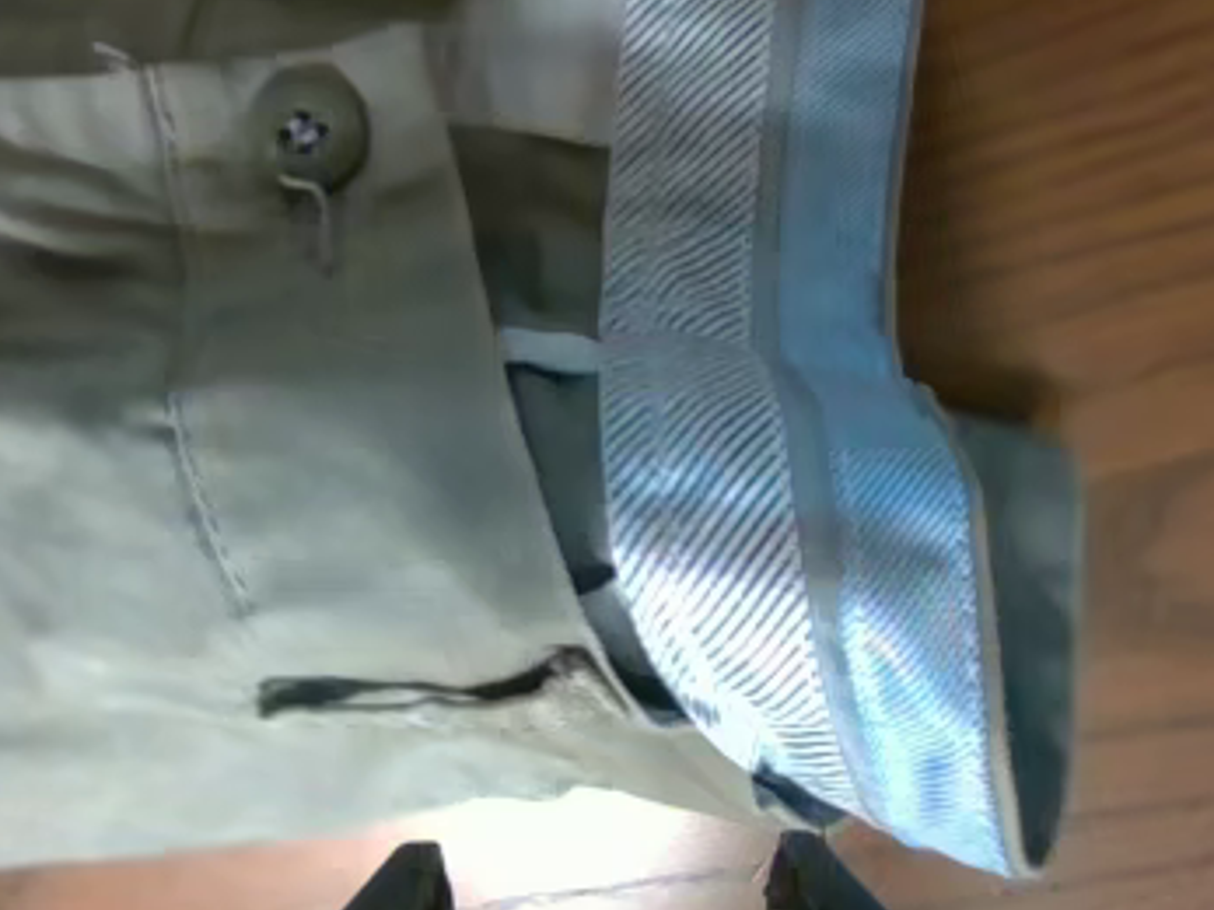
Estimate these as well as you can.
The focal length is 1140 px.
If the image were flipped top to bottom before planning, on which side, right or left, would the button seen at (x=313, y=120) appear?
Left
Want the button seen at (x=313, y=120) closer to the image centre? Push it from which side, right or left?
Left
